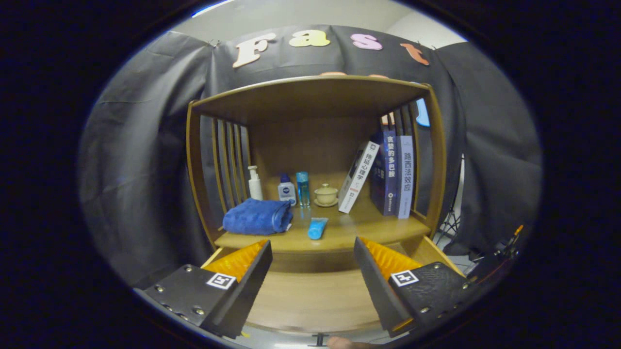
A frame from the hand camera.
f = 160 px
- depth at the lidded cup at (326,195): 52 cm
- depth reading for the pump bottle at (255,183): 53 cm
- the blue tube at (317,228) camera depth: 33 cm
